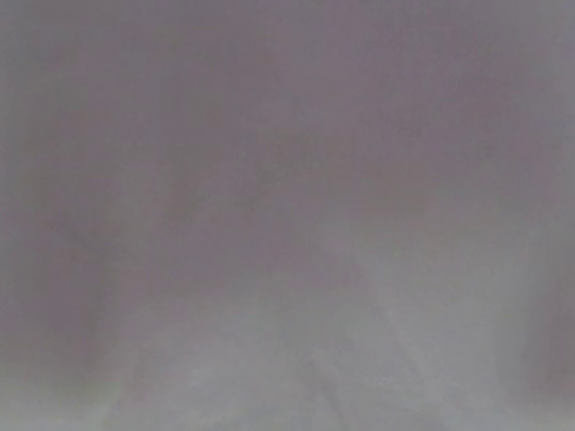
- From this vantage point, how far off is the point at 567,410? [mm]
- Approximately 109 mm.
- From this vantage point, how far off is the point at 134,136? [mm]
- Approximately 104 mm.
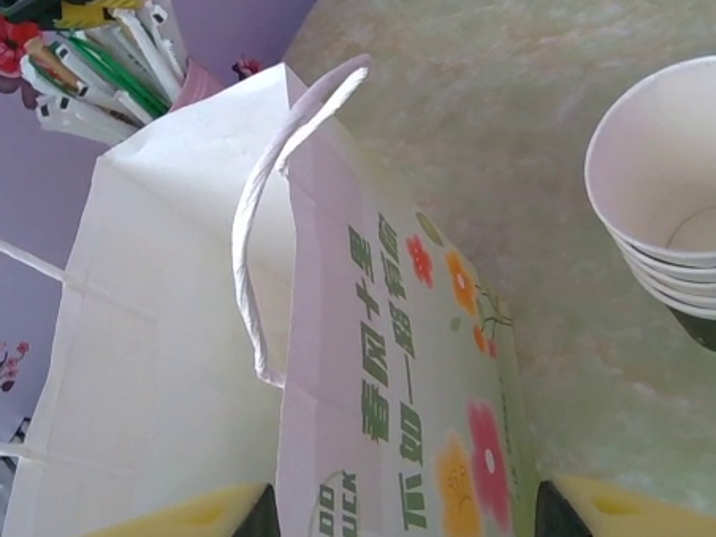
- From this vantage point, how far off is the point at 601,64? [mm]
- Approximately 487 mm.
- From this vantage point, how far off is the point at 160,293? [mm]
- Approximately 307 mm.
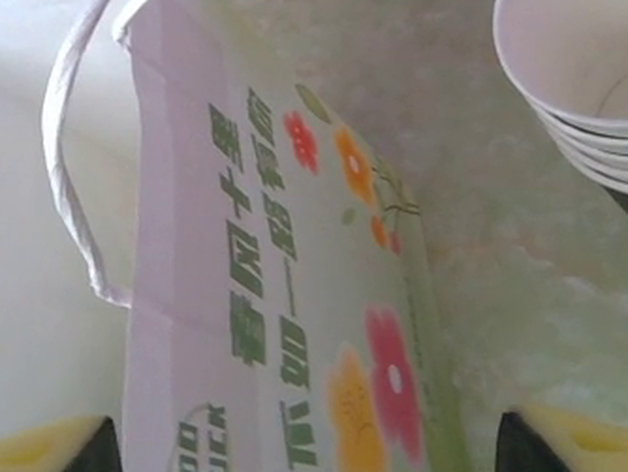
- From this vantage point, how far off is the point at 294,456? [mm]
- Approximately 222 mm.
- From this vantage point, how far off is the point at 298,57? [mm]
- Approximately 528 mm.
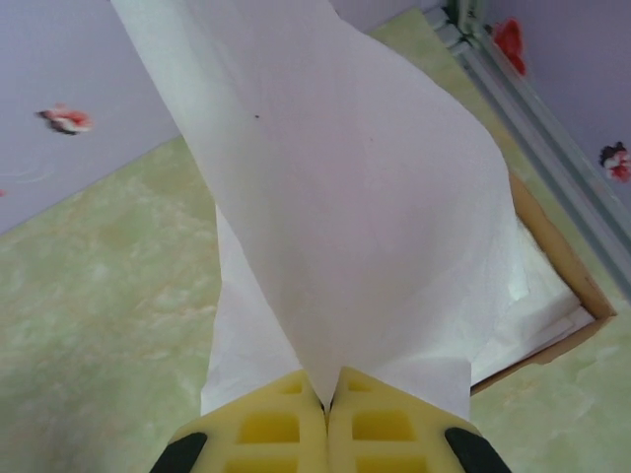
- From this vantage point, how far off is the point at 74,456? [mm]
- Approximately 394 mm.
- From this vantage point, how far off is the point at 528,270? [mm]
- Approximately 316 mm.
